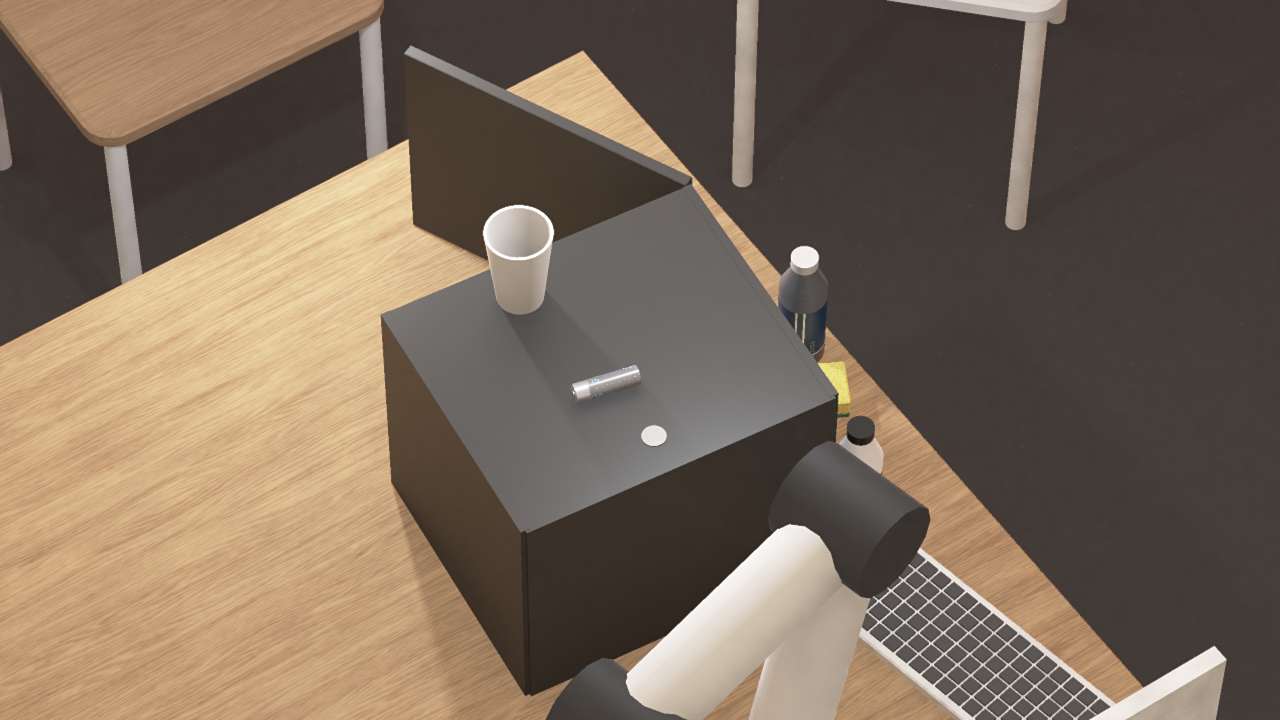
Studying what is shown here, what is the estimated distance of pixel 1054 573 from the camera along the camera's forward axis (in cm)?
625.3

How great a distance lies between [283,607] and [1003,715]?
0.774m

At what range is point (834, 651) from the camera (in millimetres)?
4648

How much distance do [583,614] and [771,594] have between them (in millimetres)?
513

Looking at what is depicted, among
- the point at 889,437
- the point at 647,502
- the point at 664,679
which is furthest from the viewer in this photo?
the point at 889,437

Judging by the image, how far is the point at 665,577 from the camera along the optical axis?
5043mm

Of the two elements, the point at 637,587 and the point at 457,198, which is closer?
the point at 637,587

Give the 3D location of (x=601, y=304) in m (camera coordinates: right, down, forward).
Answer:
(-0.040, -0.058, 5.022)

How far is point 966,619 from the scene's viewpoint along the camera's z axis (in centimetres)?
512.6

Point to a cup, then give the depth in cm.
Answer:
[519,256], 501.7 cm

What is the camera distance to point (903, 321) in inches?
255.93

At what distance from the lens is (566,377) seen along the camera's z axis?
4965mm

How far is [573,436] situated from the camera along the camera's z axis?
4.919 meters

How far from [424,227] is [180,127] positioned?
131.7 cm

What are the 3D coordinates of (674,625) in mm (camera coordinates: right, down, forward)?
(37, 282, 5125)

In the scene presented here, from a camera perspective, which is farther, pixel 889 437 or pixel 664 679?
pixel 889 437

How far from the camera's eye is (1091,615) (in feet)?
20.387

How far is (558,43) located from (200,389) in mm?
1588

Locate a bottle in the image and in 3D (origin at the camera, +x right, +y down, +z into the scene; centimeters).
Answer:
(805, 299), at (18.0, -6.6, 525.4)
